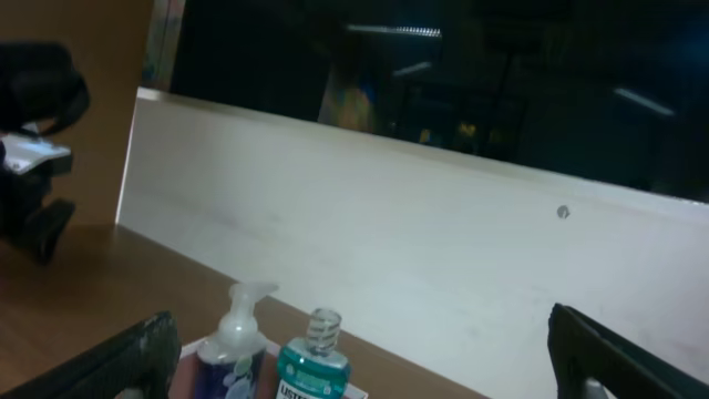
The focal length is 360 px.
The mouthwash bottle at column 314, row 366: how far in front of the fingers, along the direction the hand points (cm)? about 18.0 centimeters
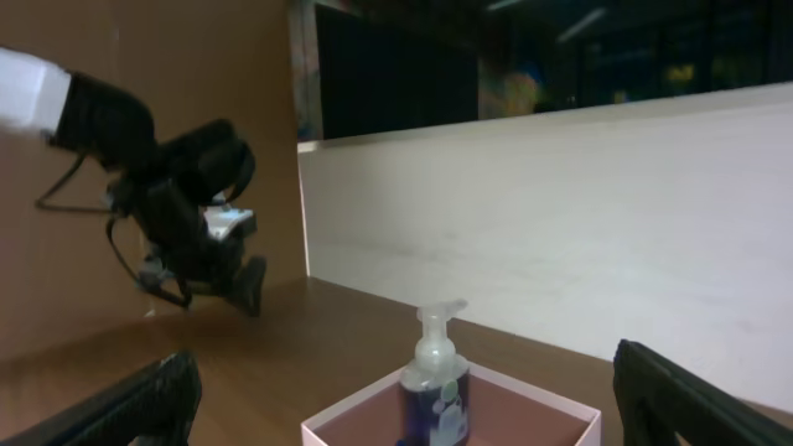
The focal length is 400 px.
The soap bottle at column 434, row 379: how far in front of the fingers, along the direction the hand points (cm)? about 23.3 centimeters
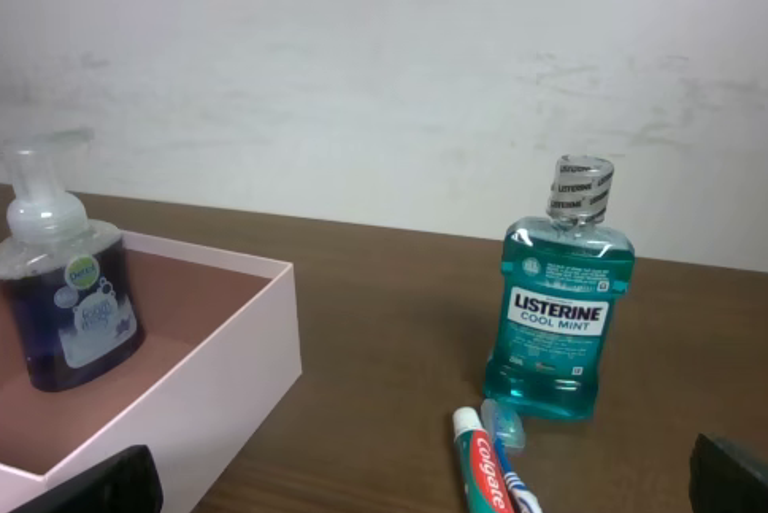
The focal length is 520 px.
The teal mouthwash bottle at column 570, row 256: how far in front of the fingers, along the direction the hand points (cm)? about 20.6 centimeters
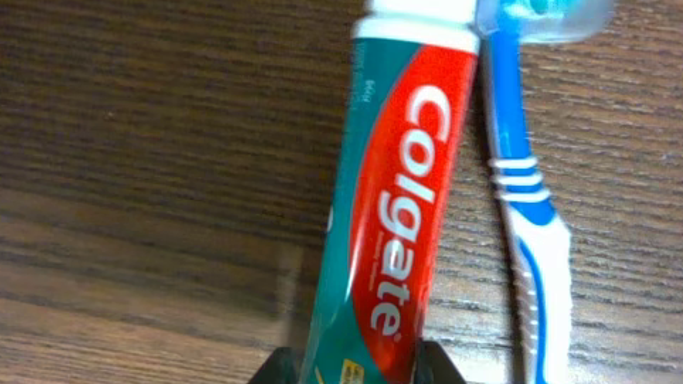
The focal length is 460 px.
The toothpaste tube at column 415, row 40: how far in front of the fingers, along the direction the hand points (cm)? about 1.4 centimeters
